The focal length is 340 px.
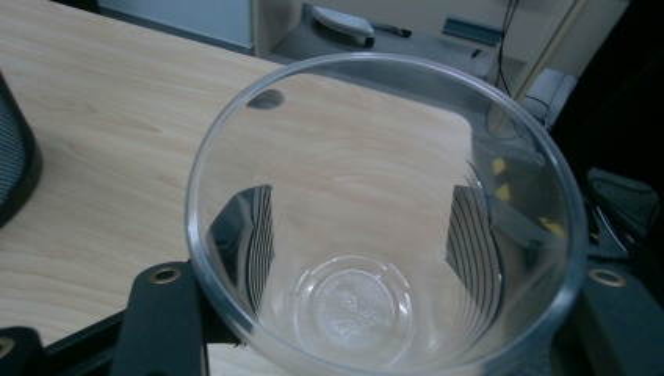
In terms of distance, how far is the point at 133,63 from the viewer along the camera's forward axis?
0.411 m

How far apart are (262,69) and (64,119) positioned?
0.734ft

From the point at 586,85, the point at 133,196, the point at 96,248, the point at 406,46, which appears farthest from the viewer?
the point at 406,46

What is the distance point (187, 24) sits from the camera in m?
1.635

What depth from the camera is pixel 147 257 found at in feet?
0.794

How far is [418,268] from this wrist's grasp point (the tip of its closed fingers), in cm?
6.2

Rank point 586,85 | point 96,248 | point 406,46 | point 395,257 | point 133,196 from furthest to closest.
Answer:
point 406,46 → point 586,85 → point 133,196 → point 96,248 → point 395,257

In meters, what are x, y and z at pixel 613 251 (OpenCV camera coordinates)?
(0.999, 0.226, 1.197)

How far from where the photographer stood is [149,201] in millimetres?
276

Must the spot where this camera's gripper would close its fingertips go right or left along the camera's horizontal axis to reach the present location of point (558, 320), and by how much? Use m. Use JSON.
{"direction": "right", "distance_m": 0.034}

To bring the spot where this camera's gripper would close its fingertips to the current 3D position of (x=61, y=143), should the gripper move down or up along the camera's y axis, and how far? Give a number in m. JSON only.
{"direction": "up", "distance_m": 0.047}

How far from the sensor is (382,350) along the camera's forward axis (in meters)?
0.132

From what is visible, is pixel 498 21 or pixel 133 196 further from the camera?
pixel 498 21

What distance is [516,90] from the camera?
55.70 inches

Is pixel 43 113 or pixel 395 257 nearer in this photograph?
pixel 395 257

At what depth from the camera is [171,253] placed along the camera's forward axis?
0.247m

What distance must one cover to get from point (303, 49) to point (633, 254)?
5.531ft

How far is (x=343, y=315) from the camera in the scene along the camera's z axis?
0.147m

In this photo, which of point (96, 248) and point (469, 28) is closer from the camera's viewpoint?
point (96, 248)

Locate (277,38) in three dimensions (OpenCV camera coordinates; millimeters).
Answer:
(-286, -800, 1821)

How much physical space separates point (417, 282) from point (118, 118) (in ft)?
1.094

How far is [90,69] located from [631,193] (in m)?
1.799

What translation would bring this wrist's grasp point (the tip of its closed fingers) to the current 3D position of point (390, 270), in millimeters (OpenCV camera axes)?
(19, 33, 49)

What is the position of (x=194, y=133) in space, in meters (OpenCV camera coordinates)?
(-0.137, -0.054, 0.340)

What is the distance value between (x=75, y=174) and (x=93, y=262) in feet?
0.307

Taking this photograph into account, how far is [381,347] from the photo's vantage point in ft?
0.437

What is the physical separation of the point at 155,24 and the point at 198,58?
5.113 feet
